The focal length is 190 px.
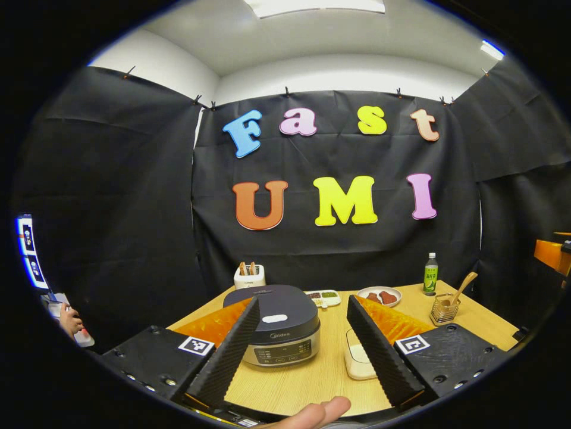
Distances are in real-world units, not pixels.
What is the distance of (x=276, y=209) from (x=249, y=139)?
1.651 feet

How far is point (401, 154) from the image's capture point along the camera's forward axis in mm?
859

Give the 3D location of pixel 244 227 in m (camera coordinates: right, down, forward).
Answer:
(-0.219, 0.077, 0.997)

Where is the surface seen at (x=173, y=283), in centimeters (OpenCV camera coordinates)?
(-61.9, 41.7, 83.8)

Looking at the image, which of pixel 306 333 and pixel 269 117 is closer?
pixel 306 333

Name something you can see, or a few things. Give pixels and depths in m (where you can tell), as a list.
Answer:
- wire chopstick holder (443, 308)
- dark-lidded rice cooker (279, 327)
- wooden spoon (462, 287)
- green bottle (430, 274): 0.529 m
- wooden table (309, 381)
- small divided dish (324, 297): 0.720 m

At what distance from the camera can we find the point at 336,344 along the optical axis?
15.44 inches

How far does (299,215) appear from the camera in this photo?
37.79 inches

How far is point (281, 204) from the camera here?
97.6cm

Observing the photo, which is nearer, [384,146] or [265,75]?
[384,146]

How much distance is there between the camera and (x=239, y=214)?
100.4cm

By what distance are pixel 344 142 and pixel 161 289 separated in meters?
1.323

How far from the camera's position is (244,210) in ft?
3.286

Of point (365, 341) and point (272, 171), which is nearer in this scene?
point (365, 341)

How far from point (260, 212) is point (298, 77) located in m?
1.291

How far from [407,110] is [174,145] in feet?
4.750

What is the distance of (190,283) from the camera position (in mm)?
935

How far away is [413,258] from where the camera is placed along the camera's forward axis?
0.860m
